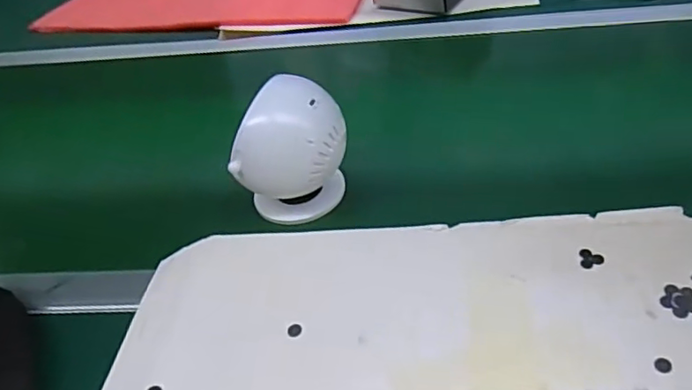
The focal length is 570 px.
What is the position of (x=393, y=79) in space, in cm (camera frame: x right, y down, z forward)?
(10.8, -25.6, 124.5)

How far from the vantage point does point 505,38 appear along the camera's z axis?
113.7cm

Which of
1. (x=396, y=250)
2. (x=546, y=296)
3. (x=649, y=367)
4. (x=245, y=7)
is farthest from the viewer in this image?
(x=245, y=7)

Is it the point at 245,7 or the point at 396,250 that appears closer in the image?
the point at 396,250

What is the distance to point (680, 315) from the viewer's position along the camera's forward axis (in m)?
0.396

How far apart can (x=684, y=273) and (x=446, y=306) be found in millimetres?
182

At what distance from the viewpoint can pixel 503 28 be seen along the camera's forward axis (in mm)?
810

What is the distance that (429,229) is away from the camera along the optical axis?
0.492 m

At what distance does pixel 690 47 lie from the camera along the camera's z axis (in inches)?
37.18

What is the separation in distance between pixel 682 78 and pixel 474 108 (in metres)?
0.408

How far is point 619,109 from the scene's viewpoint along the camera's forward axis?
1058mm

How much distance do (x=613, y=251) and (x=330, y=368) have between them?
235 mm

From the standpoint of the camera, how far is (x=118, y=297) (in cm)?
50.0

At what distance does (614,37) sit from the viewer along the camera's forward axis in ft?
3.397

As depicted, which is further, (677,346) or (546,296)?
(546,296)

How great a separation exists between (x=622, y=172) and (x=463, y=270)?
0.770 metres

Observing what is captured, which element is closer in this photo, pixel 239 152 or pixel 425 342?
pixel 425 342

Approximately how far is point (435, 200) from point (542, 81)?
0.345m

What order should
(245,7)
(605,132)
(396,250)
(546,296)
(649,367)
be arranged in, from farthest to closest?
(605,132) > (245,7) > (396,250) > (546,296) > (649,367)

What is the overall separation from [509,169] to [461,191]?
11.5cm

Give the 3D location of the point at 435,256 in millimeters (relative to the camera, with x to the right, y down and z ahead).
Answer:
(74, 49, 465)

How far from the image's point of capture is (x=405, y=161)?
4.180ft

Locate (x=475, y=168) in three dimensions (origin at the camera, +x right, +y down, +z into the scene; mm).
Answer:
(285, -58, 1224)
